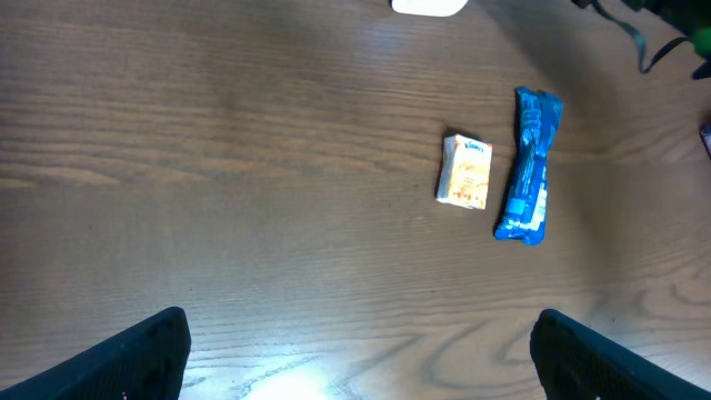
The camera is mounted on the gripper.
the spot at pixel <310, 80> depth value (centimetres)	37.7
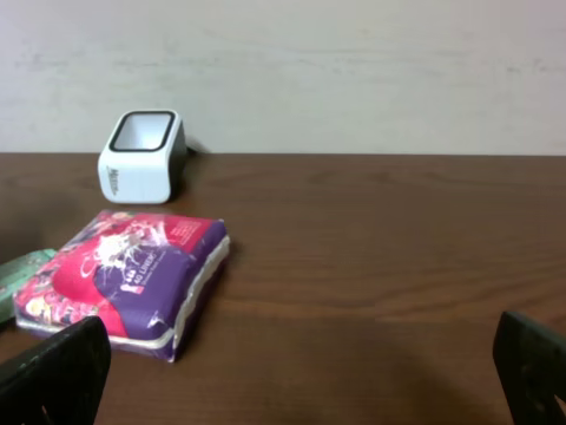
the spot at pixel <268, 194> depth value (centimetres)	49.8
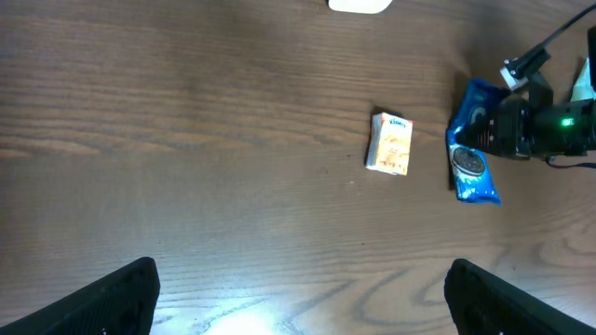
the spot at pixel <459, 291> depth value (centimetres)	8.9
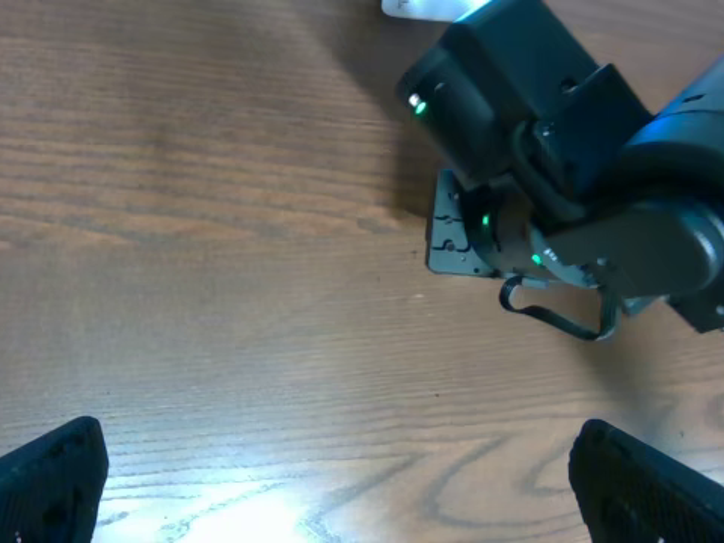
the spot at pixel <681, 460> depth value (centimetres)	50.5
